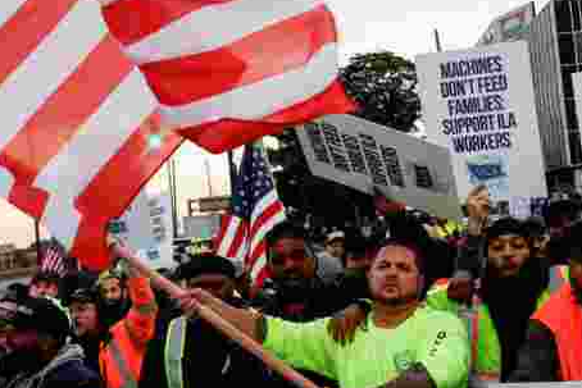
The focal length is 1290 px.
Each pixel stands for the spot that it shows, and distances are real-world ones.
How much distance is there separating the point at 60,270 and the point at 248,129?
8.75 meters

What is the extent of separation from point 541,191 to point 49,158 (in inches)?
165

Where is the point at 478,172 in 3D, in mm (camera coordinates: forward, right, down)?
(8864, 1287, -148)

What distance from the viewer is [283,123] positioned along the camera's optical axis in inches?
225

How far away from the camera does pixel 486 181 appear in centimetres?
885

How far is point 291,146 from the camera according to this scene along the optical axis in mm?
45506

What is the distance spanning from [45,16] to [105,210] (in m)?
0.97

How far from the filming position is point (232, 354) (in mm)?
6499

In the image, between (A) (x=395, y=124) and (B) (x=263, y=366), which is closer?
(B) (x=263, y=366)

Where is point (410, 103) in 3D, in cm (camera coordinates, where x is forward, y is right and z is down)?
(6056, 560, -425)

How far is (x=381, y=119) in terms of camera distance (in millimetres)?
58293

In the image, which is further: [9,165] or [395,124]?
[395,124]

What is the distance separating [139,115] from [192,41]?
42 cm

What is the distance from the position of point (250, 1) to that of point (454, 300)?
2.01 metres

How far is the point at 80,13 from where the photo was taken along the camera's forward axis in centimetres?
590

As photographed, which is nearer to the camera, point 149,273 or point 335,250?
point 149,273

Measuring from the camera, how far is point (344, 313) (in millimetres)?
5685

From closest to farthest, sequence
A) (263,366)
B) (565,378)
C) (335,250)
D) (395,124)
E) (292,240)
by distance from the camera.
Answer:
(565,378) < (263,366) < (292,240) < (335,250) < (395,124)

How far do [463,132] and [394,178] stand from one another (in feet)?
6.23

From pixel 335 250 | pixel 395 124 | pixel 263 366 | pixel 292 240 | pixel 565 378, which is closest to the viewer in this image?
pixel 565 378

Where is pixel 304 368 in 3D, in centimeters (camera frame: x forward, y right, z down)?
(624, 7, 85)

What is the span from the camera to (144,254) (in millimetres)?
10529

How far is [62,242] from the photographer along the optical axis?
212 inches
